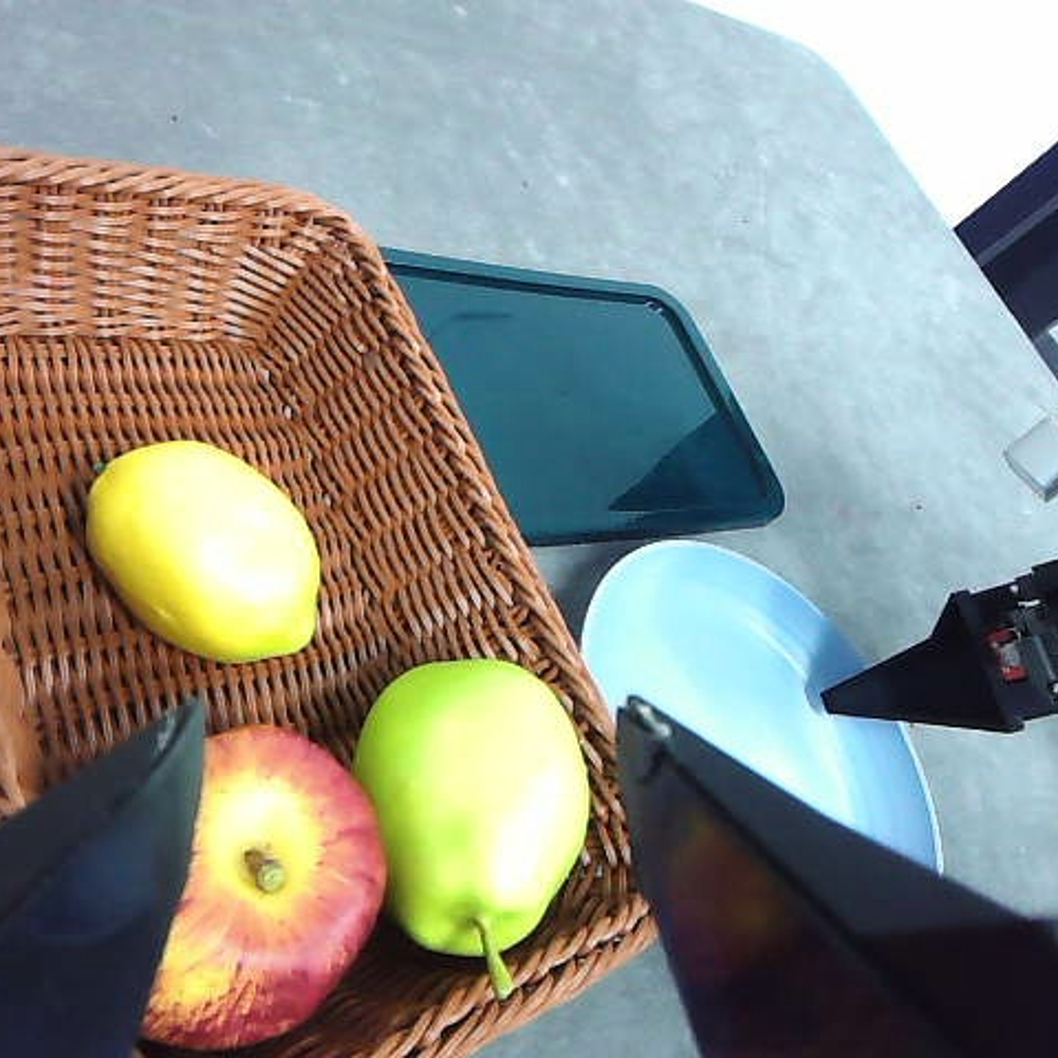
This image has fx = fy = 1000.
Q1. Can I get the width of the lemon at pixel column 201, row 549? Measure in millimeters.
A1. It measures about 56 mm.

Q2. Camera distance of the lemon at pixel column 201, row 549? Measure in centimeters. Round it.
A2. Maybe 29 cm.

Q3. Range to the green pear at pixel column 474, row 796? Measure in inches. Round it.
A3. Estimated at 10 in.

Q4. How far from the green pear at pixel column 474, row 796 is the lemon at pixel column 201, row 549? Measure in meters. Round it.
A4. Roughly 0.10 m in a straight line.

